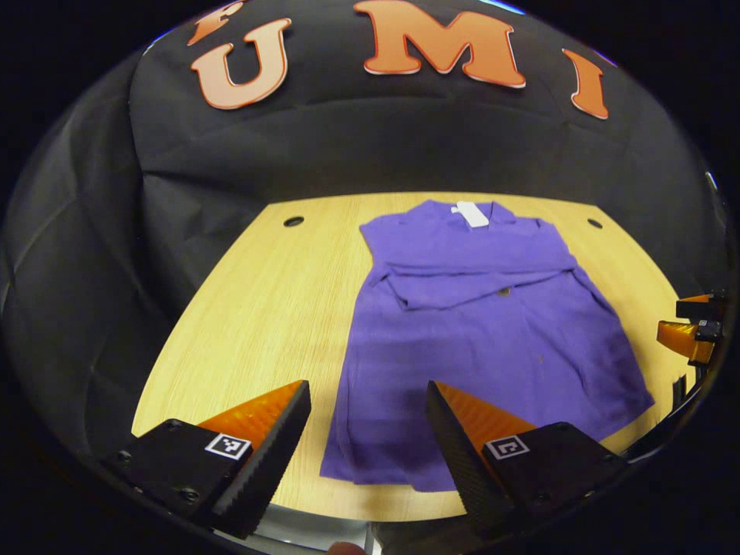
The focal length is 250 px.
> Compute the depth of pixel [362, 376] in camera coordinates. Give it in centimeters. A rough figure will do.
I'd estimate 27 cm.
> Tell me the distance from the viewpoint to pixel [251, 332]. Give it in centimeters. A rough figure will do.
Maybe 34 cm.
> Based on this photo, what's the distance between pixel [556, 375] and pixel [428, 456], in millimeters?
That's roughly 192 mm.
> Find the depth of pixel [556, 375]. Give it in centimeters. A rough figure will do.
About 22 cm from the camera.
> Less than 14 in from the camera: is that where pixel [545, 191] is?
No
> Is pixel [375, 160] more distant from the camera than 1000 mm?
No
